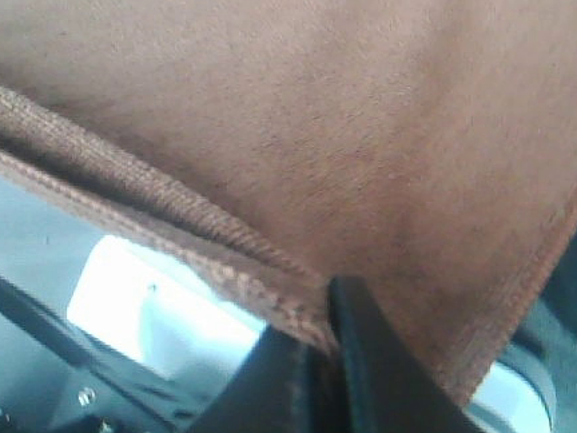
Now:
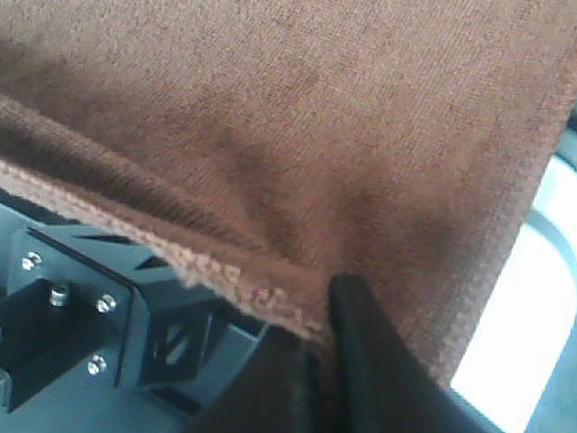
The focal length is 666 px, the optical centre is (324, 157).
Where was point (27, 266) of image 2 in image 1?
[82, 401]
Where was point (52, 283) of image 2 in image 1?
[103, 418]
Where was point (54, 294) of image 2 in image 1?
[104, 428]
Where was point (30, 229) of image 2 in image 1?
[90, 365]
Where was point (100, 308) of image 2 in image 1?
out of view
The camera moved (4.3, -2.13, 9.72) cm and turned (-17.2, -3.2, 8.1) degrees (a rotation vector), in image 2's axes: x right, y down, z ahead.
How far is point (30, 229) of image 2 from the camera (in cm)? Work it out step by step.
Same point in image 1: (90, 365)
Lens distortion: small
With the camera's turn undone = (90, 365) rotated by (17.2, 3.2, -8.1) degrees = (158, 184)
Disparity in x = 158 - 30 = 128 px
Pixels from centre = 158 - 324 = -166 px
Depth = (focal length × move right - pixels from centre × move ahead) / disparity = (666 × 4.3 - (-166) × 9.72) / 128 = (2863.8 - (-1613.52)) / 128 = 4477.32 / 128 = 35.0 cm
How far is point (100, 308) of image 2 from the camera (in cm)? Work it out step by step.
Same point in image 1: out of view, so can't triangulate
Estimated depth ≈ 33.9 cm
